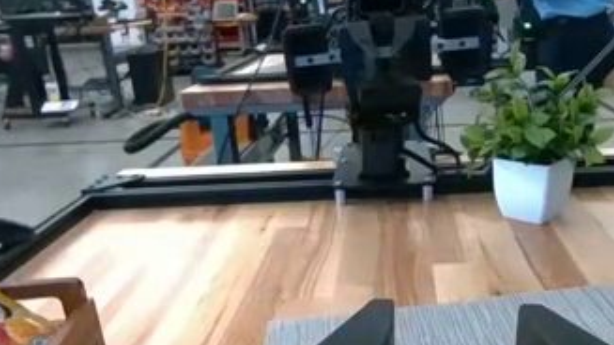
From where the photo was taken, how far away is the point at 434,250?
56.2cm

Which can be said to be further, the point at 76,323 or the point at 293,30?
the point at 293,30

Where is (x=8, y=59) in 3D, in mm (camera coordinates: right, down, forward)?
(-2084, -788, 4826)

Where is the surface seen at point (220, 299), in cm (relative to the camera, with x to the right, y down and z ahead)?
(-7.0, 10.7, 52.0)

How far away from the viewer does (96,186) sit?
826mm

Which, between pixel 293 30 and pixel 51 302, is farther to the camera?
pixel 293 30

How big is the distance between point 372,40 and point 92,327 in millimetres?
321

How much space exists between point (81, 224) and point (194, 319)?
31.1 centimetres

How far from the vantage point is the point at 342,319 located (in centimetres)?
46.3

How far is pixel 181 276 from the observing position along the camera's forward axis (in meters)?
0.572

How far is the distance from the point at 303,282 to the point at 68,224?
33.4cm

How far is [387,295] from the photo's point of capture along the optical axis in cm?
49.1

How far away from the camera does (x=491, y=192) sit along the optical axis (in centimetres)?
69.7

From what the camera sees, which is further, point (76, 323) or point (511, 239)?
point (511, 239)

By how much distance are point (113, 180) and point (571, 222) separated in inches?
22.55

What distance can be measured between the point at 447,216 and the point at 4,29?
4.794 metres

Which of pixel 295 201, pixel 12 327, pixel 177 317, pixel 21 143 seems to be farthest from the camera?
pixel 21 143

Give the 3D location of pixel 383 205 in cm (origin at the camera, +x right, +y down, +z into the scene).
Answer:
(8.9, 3.8, 69.1)

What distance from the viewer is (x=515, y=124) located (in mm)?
596

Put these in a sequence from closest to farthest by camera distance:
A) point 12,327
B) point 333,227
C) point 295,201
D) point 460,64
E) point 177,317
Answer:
point 12,327 < point 177,317 < point 460,64 < point 333,227 < point 295,201

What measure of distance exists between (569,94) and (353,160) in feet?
0.934

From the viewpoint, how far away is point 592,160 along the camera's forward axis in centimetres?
59.1

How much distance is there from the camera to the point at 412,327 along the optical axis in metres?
0.432
